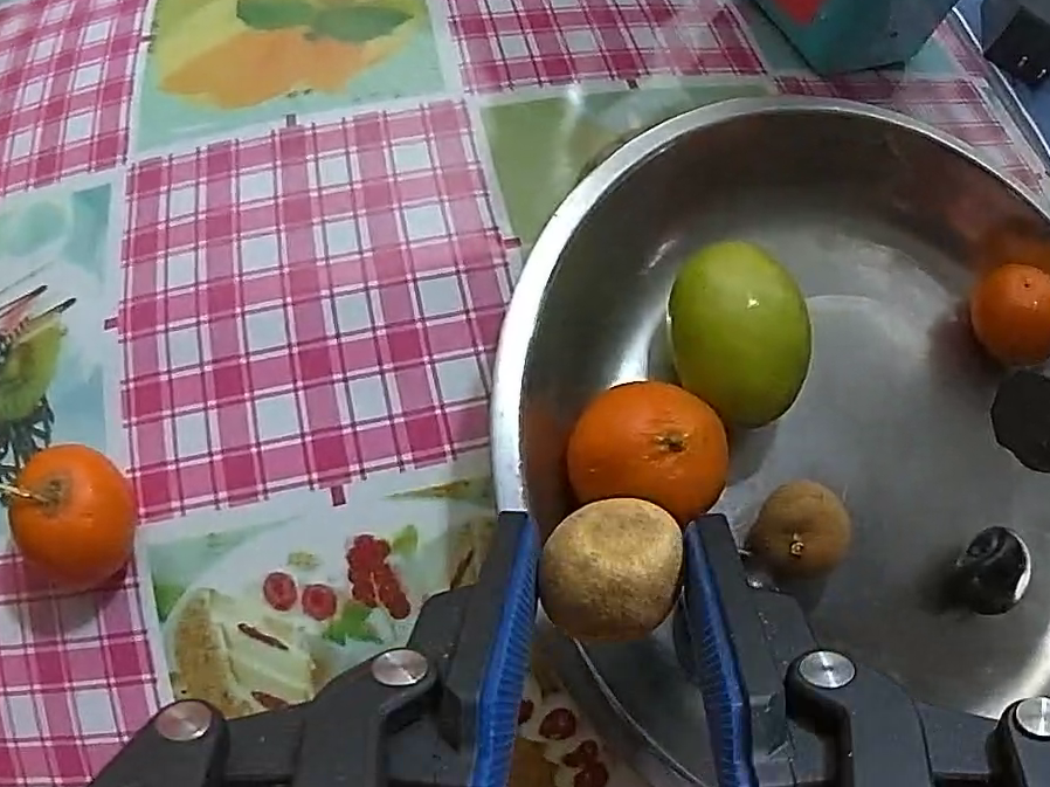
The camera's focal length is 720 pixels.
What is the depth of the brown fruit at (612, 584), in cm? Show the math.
True size ≈ 2.4 cm
Edges: (612, 498), (612, 641)
Size in the image = 641 - 498 = 143 px
Distance = focal length · true size / size in the image = 720 · 2.4 / 143 = 12.1 cm
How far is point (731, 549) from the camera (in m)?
0.105
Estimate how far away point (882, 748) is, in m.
0.059
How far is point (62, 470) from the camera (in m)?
0.136
